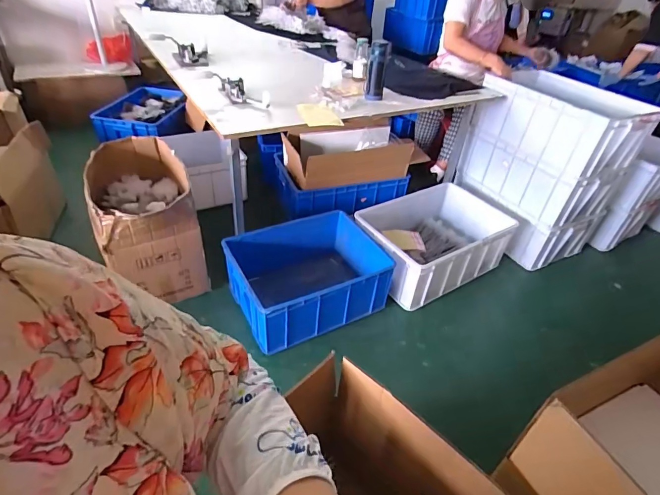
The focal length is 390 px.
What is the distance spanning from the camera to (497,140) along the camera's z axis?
173.9 cm

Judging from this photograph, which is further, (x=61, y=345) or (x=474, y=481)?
(x=474, y=481)

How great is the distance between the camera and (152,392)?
21.2 centimetres

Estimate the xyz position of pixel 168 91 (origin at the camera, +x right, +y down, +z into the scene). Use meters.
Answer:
(-1.060, -1.027, 2.589)

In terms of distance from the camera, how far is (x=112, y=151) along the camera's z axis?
157.1cm

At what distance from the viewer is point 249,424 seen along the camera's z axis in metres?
0.296

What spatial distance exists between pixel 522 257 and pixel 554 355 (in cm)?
49.3

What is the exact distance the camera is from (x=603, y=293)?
66.50 inches

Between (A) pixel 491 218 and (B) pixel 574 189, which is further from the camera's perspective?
(A) pixel 491 218

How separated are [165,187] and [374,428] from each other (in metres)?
1.337

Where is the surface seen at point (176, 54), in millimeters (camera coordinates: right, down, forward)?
(-674, -848, 1727)

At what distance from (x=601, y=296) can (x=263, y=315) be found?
1.434 m

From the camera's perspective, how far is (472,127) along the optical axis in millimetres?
1818

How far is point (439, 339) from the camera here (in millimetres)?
1484

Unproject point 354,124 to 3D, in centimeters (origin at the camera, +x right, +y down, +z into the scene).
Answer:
(12.8, -64.2, 206.4)

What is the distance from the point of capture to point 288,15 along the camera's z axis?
231.5 cm

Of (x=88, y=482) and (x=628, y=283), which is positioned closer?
(x=88, y=482)

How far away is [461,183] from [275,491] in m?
1.918

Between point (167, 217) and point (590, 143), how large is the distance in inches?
58.79

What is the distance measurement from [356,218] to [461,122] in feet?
2.363

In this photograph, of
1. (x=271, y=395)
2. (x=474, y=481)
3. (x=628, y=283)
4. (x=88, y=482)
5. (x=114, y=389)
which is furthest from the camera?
(x=628, y=283)

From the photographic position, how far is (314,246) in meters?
1.688

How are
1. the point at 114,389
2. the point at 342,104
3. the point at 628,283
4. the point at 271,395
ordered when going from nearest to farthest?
the point at 114,389, the point at 271,395, the point at 342,104, the point at 628,283
